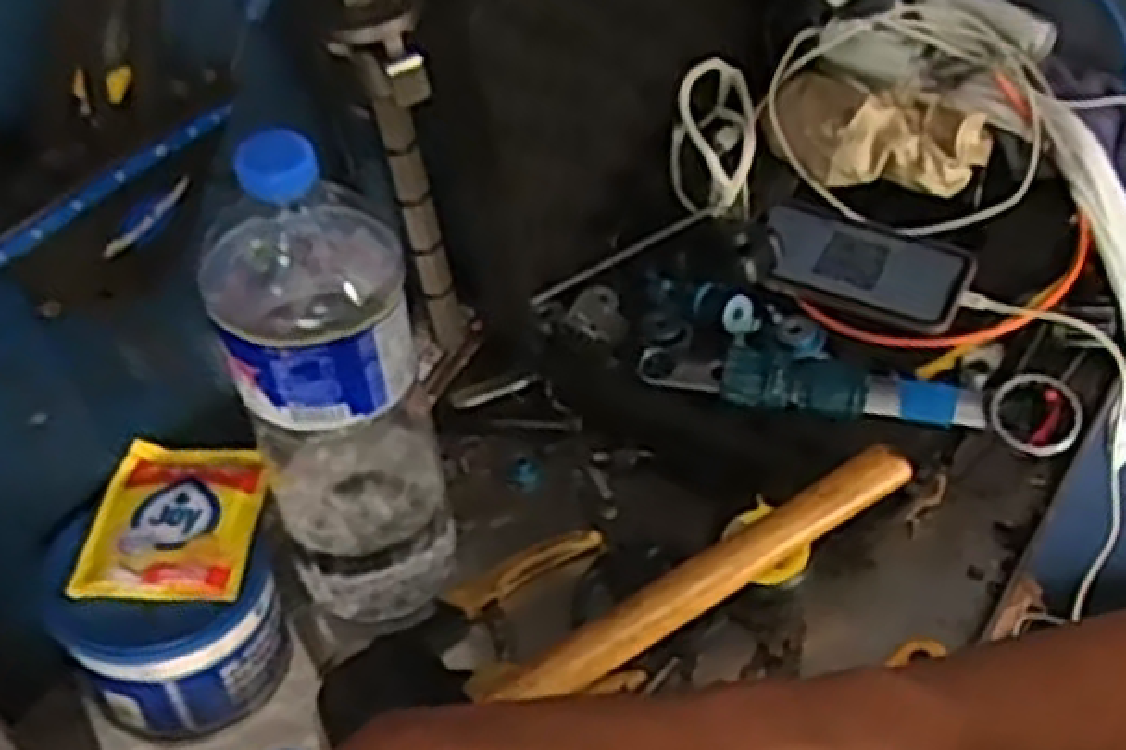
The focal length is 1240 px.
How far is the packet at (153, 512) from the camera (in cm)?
63.9
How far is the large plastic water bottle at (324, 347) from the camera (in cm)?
62.3
